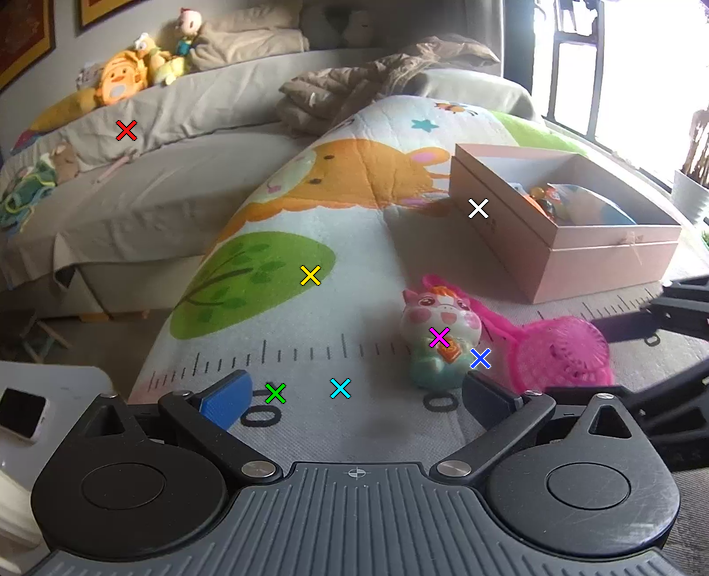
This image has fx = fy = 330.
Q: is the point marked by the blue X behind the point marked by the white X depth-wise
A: No.
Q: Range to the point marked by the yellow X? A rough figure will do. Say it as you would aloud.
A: Ten inches.
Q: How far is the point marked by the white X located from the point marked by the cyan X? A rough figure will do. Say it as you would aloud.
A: Nine inches.
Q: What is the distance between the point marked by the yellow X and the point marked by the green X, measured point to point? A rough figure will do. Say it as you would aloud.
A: Four inches.
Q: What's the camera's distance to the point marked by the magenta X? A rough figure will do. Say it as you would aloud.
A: Seven inches.
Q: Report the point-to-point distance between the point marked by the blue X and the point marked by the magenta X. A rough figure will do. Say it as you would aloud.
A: Two inches.
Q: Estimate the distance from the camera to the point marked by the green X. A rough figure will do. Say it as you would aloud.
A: Seven inches.
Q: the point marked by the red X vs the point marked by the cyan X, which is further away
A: The point marked by the red X.
